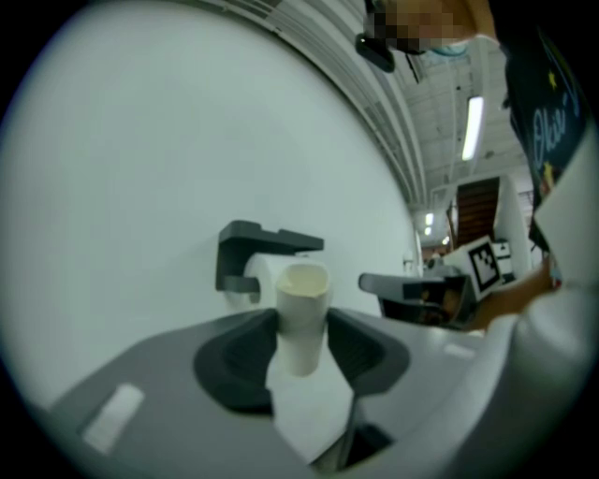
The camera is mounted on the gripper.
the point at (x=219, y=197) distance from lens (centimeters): 22.8
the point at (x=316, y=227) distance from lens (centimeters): 39.4
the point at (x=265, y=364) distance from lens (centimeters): 7.3
